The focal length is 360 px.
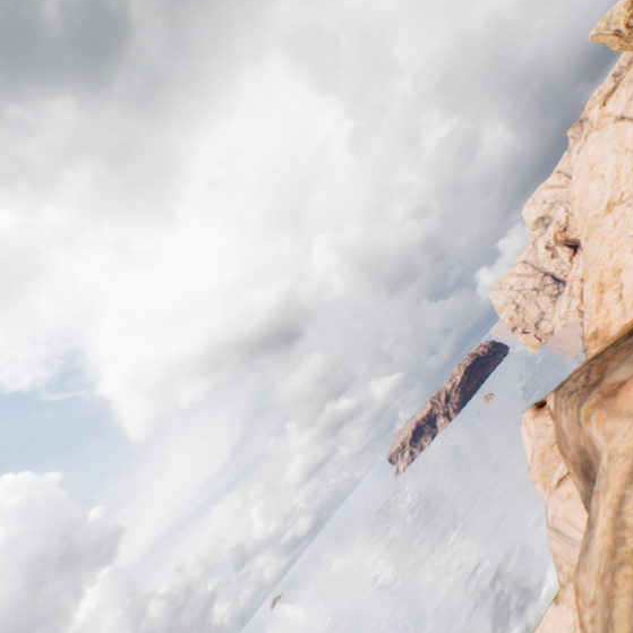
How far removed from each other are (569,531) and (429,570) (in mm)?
83774

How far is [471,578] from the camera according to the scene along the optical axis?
63281 mm

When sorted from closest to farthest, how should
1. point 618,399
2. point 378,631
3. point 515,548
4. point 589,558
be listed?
point 589,558 < point 618,399 < point 515,548 < point 378,631

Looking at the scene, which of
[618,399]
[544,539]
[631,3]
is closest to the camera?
[618,399]

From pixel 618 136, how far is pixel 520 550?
6233 centimetres

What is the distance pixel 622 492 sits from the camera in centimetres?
629

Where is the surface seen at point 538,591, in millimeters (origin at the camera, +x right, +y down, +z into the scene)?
(27720, 34041, 46834)

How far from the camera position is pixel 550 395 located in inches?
436

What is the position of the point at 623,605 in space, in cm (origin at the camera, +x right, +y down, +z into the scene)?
(437, 408, 535)

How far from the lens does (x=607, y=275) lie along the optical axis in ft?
48.0

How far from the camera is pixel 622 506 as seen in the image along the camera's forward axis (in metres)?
6.15

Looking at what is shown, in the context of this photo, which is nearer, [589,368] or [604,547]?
[604,547]

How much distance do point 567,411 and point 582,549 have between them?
3.45 meters

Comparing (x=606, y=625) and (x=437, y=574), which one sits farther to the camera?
(x=437, y=574)

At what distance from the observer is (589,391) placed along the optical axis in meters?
8.79

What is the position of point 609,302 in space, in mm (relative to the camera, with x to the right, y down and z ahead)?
(11736, -608, 14431)

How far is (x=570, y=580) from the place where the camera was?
1295 cm

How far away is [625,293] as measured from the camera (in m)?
13.9

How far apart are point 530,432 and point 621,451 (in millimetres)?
23838

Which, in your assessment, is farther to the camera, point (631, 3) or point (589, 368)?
point (631, 3)

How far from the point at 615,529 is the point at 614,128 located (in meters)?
17.0

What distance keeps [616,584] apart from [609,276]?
42.3 ft

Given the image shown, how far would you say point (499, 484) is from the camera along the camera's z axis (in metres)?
81.1
